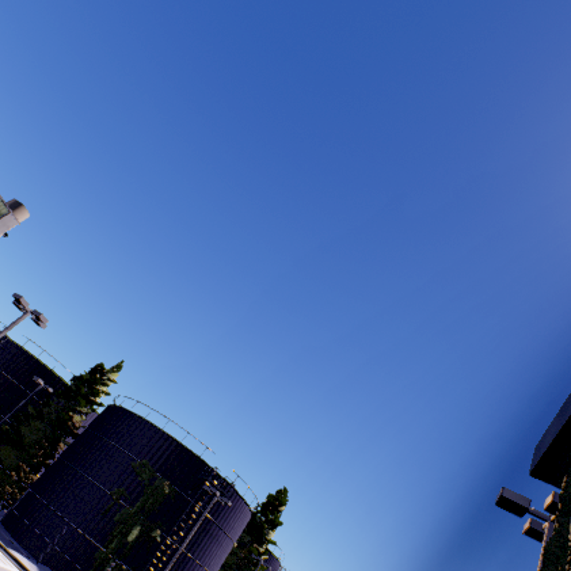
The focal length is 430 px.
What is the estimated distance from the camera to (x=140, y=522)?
110 feet

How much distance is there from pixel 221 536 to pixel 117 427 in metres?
13.4

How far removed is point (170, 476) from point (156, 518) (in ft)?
10.6

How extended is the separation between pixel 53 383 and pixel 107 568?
79.8 feet

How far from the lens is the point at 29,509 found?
35115 mm

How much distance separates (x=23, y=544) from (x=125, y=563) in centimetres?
769

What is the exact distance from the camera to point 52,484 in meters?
36.3

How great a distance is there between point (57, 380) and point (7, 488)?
11715 mm

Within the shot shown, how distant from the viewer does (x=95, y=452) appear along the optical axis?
1476 inches

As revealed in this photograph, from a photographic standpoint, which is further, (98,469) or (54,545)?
(98,469)

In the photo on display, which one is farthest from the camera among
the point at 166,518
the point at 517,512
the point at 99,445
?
the point at 99,445

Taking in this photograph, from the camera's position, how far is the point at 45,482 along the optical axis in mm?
37133

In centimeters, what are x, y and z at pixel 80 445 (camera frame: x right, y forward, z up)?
(-1819, 3912, -1452)

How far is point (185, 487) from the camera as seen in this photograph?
36231 millimetres

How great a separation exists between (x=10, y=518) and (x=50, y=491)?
3.67 meters

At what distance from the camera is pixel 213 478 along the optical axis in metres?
37.6

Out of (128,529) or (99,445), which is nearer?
(128,529)

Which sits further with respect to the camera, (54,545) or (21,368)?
(21,368)

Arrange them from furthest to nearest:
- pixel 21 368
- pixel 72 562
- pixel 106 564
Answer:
pixel 21 368 > pixel 106 564 > pixel 72 562

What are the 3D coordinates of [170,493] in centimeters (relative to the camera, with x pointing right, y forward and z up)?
(-940, 3559, -1730)

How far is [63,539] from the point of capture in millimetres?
32605

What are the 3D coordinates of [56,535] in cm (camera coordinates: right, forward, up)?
(-1720, 3280, -1901)

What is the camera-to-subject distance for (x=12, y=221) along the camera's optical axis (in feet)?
101
